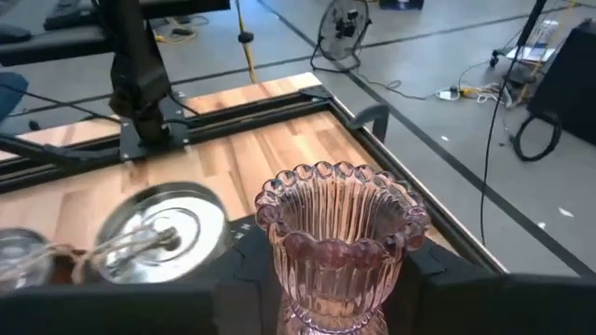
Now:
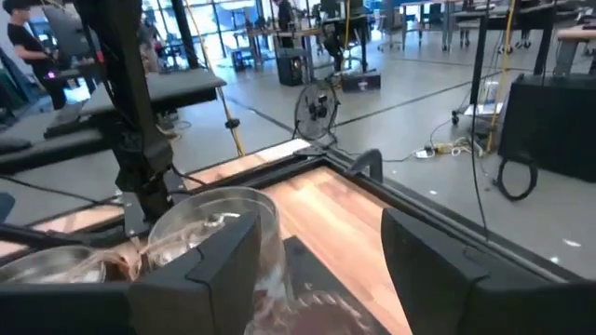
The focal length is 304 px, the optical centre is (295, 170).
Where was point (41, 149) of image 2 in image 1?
[41, 43]
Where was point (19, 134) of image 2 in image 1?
[17, 19]
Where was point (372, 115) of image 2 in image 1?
[403, 41]
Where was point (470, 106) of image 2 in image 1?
[515, 48]
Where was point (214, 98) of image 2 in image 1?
[227, 7]
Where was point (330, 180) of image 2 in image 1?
[330, 128]
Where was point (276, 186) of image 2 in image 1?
[274, 126]
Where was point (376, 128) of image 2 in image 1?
[405, 57]
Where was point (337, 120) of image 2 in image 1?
[364, 41]
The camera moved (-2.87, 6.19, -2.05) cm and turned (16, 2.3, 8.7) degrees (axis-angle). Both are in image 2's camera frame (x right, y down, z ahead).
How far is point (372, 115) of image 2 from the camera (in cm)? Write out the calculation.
Same point in image 1: (403, 41)
Lens distortion: small
With the camera's turn undone = (403, 41) rotated by (-16, -2.3, -8.7) degrees = (369, 121)
Parallax in y = 121 − 115 = 6 px, too small to triangulate
Depth ≈ 368.7 cm
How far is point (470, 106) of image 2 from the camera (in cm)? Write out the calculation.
Same point in image 1: (515, 48)
Lens distortion: small
With the camera's turn undone = (515, 48) rotated by (-16, -2.3, -8.7) degrees = (468, 113)
Parallax in y = 113 − 106 = 7 px, too small to triangulate
Depth ≈ 319.0 cm
